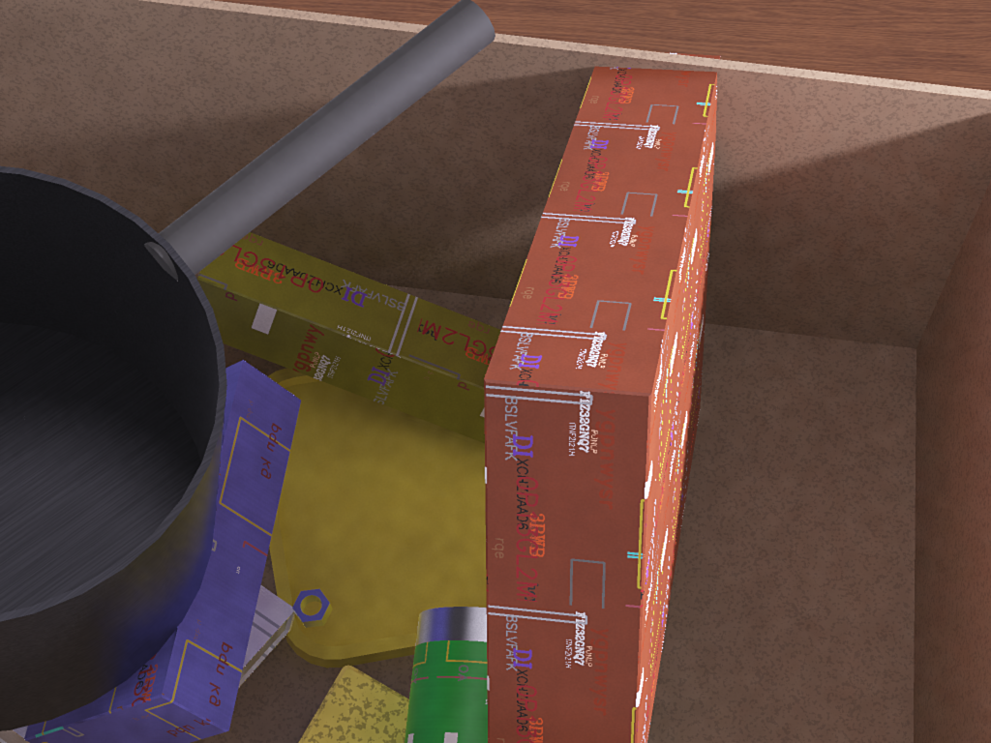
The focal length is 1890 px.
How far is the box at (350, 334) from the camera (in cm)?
98.8
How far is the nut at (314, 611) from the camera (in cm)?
96.9
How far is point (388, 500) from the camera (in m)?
0.987
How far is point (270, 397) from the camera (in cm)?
87.6
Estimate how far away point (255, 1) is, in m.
1.963
